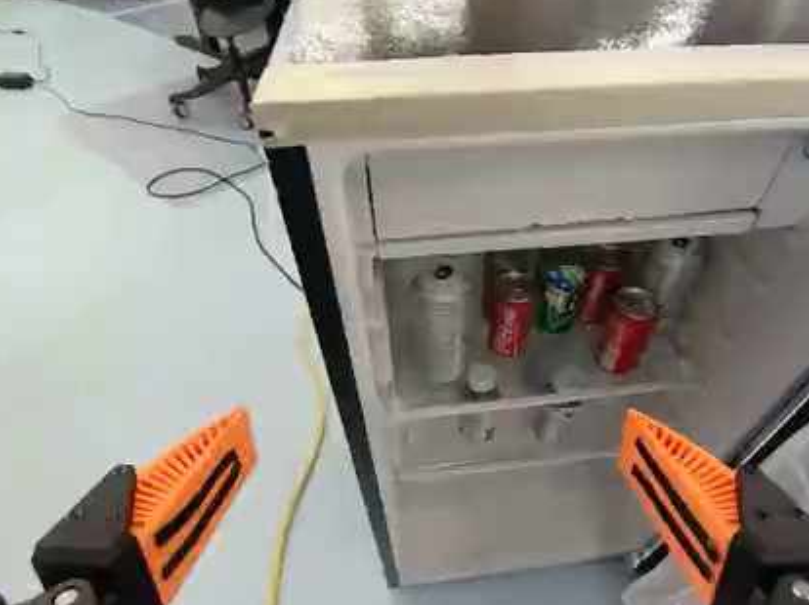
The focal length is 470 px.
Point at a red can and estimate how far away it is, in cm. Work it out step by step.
Location: (634, 307)
Edges: (611, 372), (642, 290)
Span in the image = √((642 - 611)² + (372 - 290)²) = 88 px
Actual span ≈ 10.8 cm
Distance = focal length · actual span / span in the image = 470 · 10.8 / 88 = 57.7 cm
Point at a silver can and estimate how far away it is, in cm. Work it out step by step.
Location: (442, 283)
Edges: (417, 322), (466, 322)
Span in the image = 466 - 417 = 49 px
Actual span ≈ 5.4 cm
Distance = focal length · actual span / span in the image = 470 · 5.4 / 49 = 51.8 cm
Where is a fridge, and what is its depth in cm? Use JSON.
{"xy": [546, 108], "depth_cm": 22.3}
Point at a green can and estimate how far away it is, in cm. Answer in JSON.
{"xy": [559, 278], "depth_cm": 57.0}
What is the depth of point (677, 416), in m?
0.650
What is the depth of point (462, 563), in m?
0.779
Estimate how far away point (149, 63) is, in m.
2.553
